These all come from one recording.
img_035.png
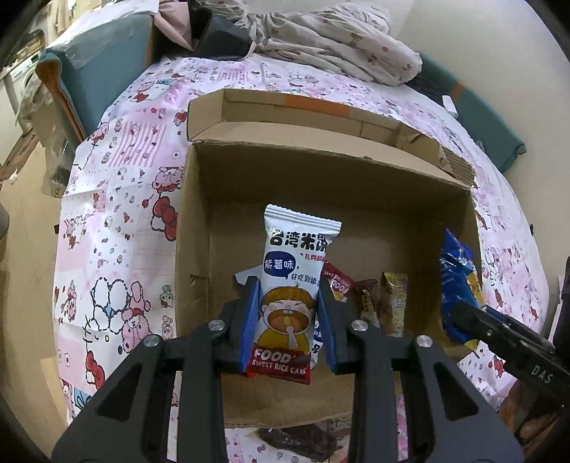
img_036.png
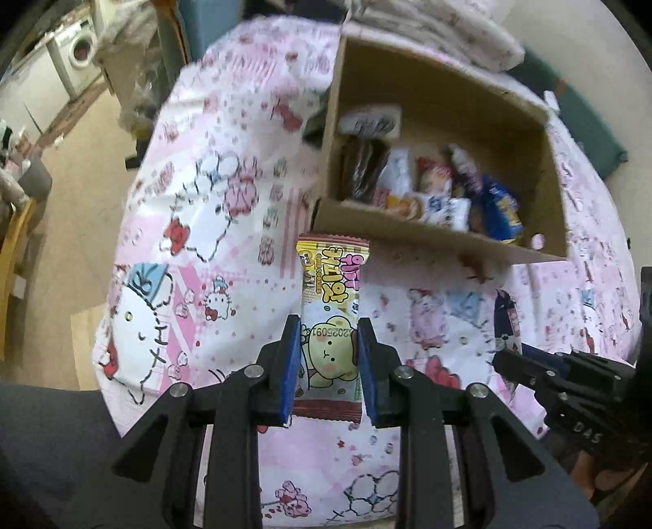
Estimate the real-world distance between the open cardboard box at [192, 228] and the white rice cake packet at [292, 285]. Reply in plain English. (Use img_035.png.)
Somewhere around 7.6 centimetres.
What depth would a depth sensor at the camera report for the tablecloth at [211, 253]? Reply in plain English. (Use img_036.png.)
Somewhere near 21.4 centimetres.
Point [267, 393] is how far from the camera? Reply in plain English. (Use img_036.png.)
Around 7.1 centimetres.
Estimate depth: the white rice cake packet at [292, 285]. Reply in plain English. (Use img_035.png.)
About 11.1 centimetres from the camera.
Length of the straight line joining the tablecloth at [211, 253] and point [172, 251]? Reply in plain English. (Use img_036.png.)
My estimate is 4.3 centimetres.
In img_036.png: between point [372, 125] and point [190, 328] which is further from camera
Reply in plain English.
Point [372, 125] lies farther out.
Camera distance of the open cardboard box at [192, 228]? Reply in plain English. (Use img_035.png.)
The camera is 13.6 centimetres from the open cardboard box at [192, 228].
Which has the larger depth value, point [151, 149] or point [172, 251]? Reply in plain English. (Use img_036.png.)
The farther one is point [151, 149].
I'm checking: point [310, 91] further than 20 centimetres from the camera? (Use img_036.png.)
Yes
